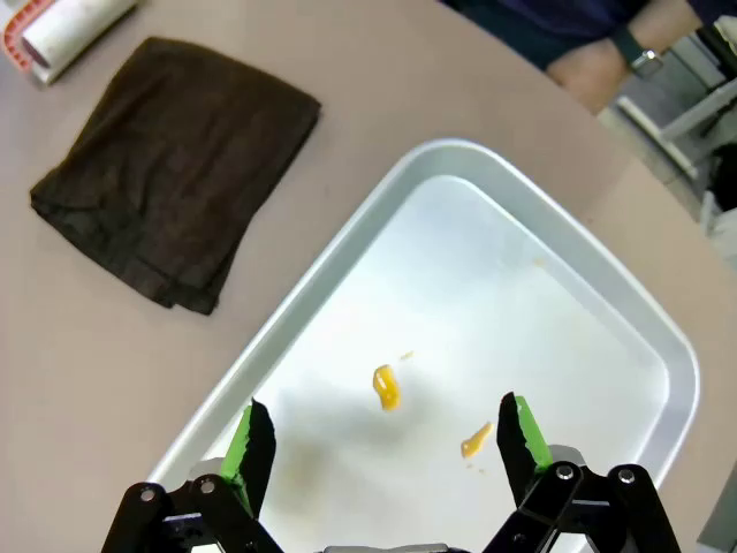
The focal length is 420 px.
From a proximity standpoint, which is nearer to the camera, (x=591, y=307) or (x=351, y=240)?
(x=351, y=240)

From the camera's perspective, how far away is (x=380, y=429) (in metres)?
0.24

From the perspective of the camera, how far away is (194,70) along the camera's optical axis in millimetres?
260

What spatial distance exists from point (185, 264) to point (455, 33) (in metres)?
0.28

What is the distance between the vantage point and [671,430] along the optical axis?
0.26 meters

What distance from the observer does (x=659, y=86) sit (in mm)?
1231

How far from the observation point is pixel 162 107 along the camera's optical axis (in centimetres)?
25.3

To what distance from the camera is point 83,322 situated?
230 millimetres

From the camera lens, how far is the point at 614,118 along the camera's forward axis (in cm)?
116.1

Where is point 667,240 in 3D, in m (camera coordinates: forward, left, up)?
(0.301, -0.262, 0.040)

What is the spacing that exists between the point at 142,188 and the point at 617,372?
14.04 inches

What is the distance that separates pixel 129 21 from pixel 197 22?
0.07m

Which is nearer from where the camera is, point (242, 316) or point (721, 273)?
point (242, 316)

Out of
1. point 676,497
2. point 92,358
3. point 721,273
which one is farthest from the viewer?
point 721,273

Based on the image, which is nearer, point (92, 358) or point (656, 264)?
point (92, 358)

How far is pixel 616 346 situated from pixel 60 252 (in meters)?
0.40

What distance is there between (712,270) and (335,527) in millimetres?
394

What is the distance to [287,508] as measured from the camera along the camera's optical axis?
0.23m

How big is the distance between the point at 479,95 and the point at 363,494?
0.29 meters

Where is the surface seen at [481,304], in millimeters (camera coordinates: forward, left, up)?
(264, -74, -12)

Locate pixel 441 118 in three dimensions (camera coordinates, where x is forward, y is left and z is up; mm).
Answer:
(287, -54, 122)

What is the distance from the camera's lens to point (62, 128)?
9.74 inches

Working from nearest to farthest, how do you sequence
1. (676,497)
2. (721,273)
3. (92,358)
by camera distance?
1. (92,358)
2. (676,497)
3. (721,273)
